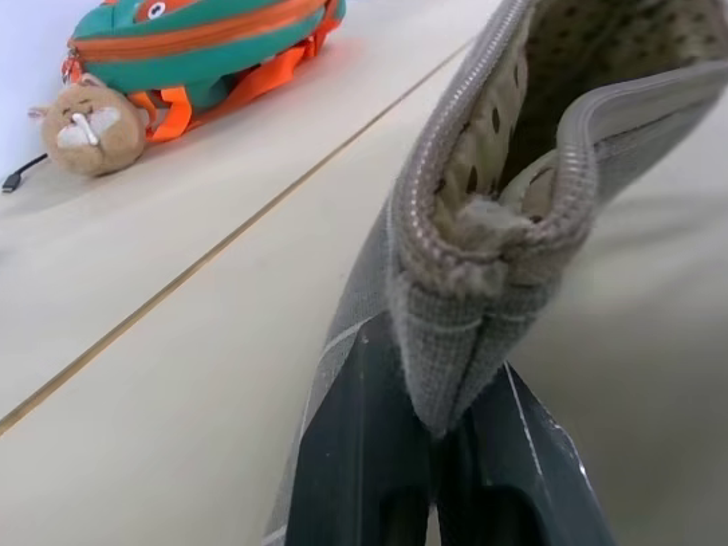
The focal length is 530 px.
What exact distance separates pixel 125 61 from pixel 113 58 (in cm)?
1.1

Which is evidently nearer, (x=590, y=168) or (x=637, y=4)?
(x=590, y=168)

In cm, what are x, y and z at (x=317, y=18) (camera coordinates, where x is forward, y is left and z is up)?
(46.2, 4.1, 21.9)

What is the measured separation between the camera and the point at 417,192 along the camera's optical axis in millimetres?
63

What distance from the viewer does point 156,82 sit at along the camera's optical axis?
41.7 centimetres

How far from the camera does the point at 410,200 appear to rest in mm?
62

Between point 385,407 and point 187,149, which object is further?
point 187,149

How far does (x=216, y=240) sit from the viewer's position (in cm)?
28.0

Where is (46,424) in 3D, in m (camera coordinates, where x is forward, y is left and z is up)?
(0.201, 0.121, -0.058)

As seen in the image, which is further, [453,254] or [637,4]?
[637,4]

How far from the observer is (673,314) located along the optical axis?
0.477ft

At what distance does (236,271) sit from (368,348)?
18.5cm

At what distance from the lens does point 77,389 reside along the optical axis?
0.699ft

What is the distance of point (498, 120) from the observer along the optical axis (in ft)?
0.269

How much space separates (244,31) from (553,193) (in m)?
0.411

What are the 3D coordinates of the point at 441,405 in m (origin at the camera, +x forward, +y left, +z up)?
(0.063, -0.009, -0.016)

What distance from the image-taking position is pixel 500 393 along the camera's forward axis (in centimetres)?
6.8

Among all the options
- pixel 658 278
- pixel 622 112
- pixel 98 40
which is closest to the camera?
pixel 622 112

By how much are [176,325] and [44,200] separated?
0.913 feet

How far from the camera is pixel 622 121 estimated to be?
9.9 centimetres

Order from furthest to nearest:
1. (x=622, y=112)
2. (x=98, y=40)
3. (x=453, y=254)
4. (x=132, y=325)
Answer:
(x=98, y=40)
(x=132, y=325)
(x=622, y=112)
(x=453, y=254)

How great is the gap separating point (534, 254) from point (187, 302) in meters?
0.210

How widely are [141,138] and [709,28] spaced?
40.9cm
